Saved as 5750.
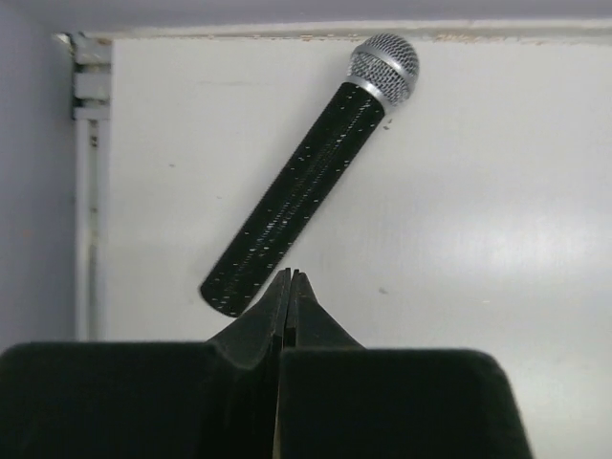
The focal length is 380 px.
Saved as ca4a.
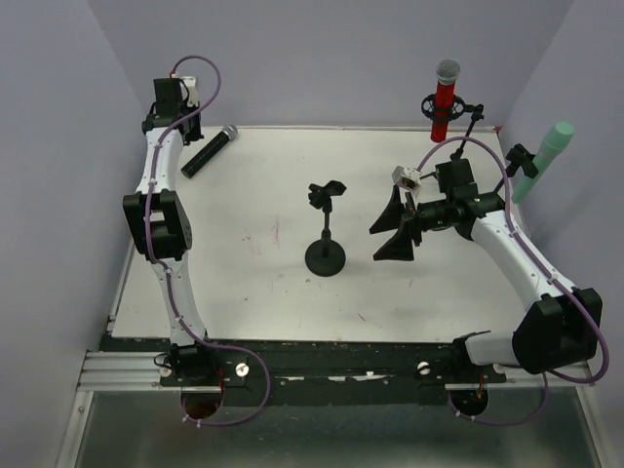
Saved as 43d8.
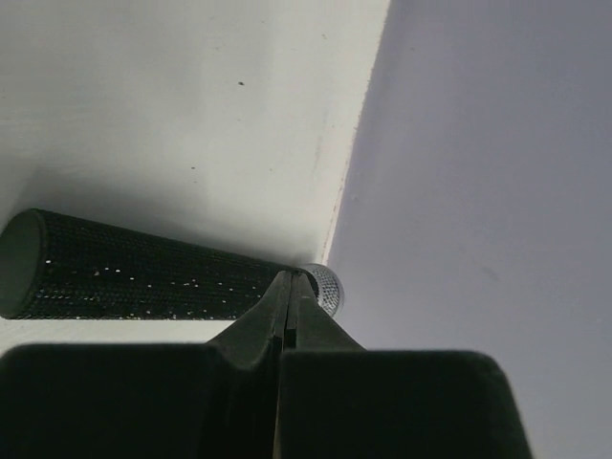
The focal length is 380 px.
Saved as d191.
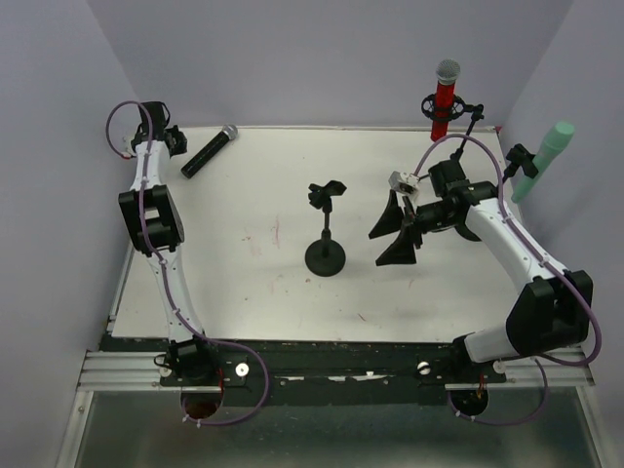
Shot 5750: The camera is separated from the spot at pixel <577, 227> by 28.7 cm.
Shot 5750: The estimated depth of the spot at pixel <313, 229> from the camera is 29.5 cm.
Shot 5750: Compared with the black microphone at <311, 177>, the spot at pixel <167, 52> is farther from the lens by 4.1 cm.
